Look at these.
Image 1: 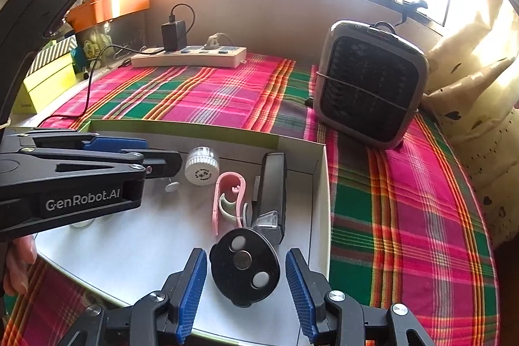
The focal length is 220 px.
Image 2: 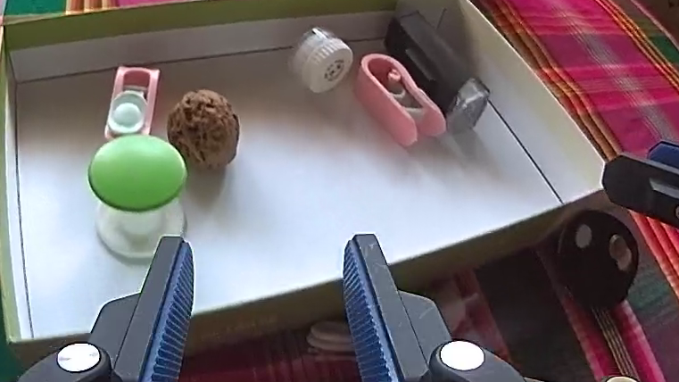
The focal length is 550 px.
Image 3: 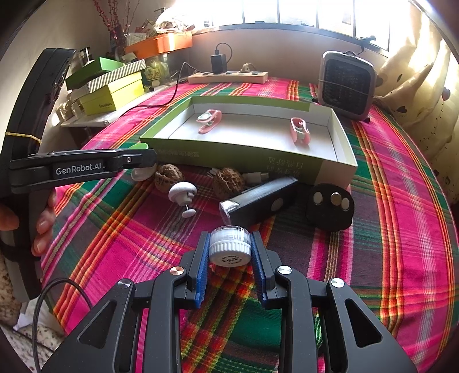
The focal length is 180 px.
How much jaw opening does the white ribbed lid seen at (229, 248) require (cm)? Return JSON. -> {"value_cm": 2.6}
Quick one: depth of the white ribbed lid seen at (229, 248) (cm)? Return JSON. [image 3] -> {"value_cm": 10.0}
